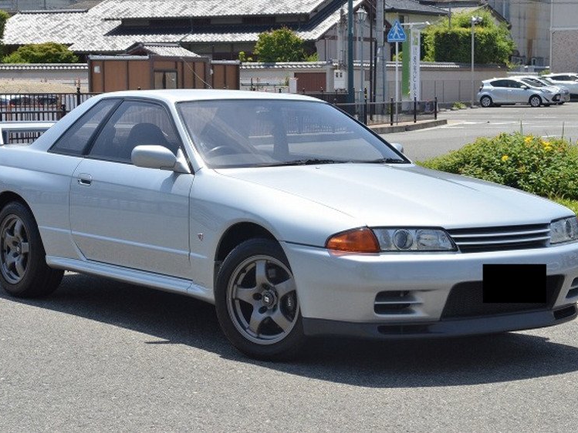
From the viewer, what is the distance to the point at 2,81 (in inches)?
2313

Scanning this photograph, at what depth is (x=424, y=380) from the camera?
20.6ft

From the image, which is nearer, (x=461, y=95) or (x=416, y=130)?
(x=416, y=130)

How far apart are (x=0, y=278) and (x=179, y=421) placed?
367 cm

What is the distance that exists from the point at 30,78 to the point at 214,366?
62.8 meters

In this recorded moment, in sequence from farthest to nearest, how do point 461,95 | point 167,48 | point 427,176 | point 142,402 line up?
point 461,95 > point 167,48 > point 427,176 > point 142,402

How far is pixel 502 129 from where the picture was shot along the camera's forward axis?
3823 cm

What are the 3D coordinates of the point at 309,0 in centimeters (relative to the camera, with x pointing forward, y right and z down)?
(7107, 120, -1250)

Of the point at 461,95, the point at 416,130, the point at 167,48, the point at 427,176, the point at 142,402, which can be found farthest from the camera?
the point at 461,95

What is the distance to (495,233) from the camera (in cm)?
637

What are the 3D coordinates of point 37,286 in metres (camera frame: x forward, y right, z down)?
(8.54, -1.75, 0.49)

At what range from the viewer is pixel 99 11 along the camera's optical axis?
7823 cm

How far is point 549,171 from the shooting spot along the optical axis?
13519 millimetres

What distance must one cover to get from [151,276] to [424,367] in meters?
1.87

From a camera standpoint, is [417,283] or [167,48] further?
[167,48]

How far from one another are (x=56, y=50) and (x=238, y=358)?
65724 millimetres

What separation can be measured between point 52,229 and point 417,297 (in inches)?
121

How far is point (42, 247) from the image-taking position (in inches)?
331

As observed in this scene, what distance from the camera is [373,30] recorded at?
7597 cm

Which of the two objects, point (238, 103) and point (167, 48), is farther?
point (167, 48)

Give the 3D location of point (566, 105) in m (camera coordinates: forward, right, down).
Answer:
(65.10, 14.68, -5.89)

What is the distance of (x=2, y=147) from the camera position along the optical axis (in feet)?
29.6

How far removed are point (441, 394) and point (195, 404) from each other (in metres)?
1.19
